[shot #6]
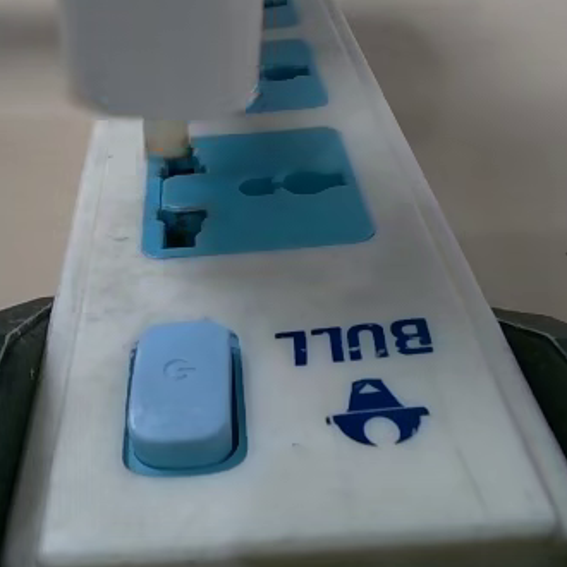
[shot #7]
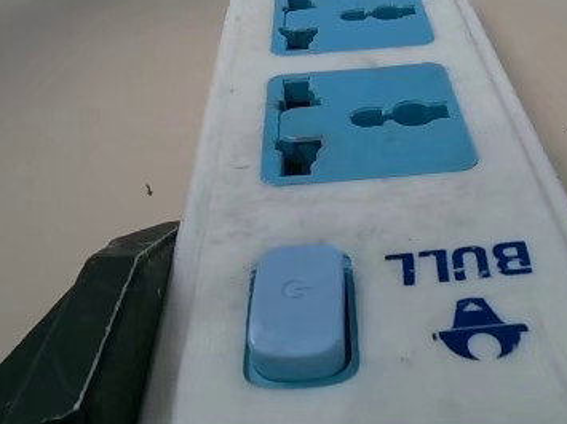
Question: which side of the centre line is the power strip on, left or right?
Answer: right

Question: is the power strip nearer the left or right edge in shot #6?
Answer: right

